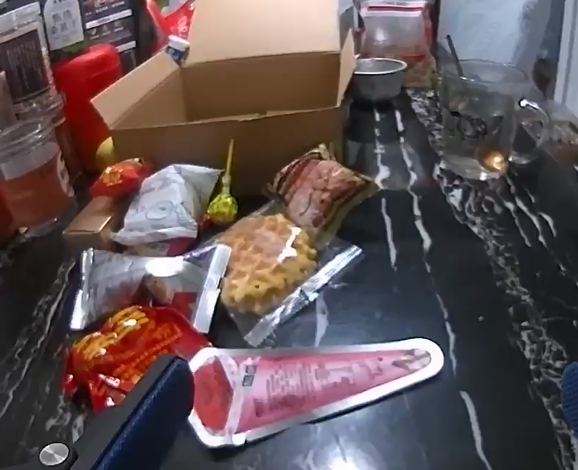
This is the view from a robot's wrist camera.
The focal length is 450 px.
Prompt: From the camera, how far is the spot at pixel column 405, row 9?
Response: 62.7 cm

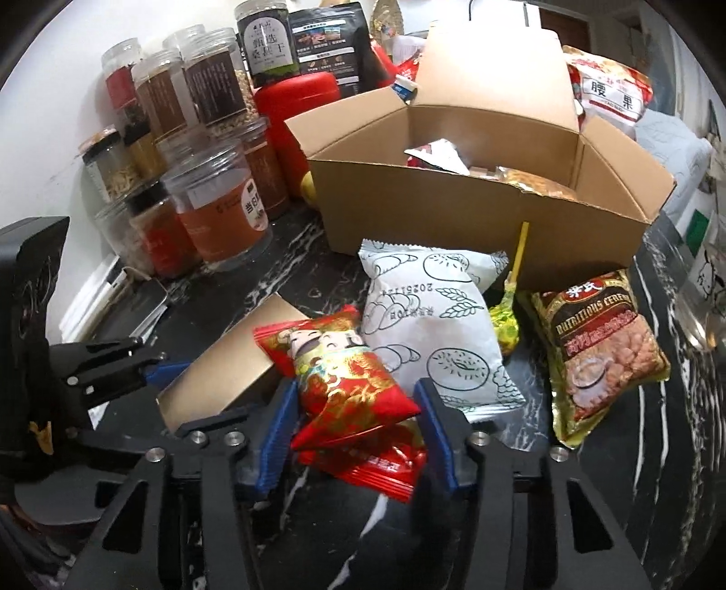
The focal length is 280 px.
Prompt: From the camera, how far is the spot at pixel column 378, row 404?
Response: 9.9 cm

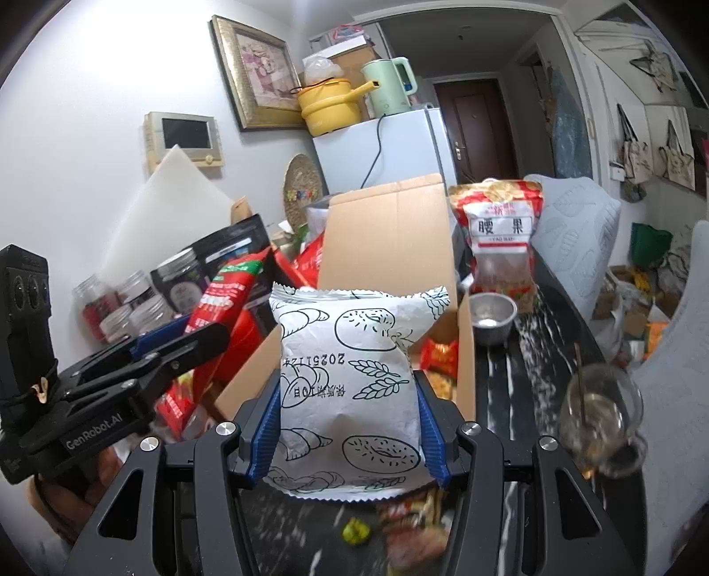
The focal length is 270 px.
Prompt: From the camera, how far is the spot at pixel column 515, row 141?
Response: 253.3 cm

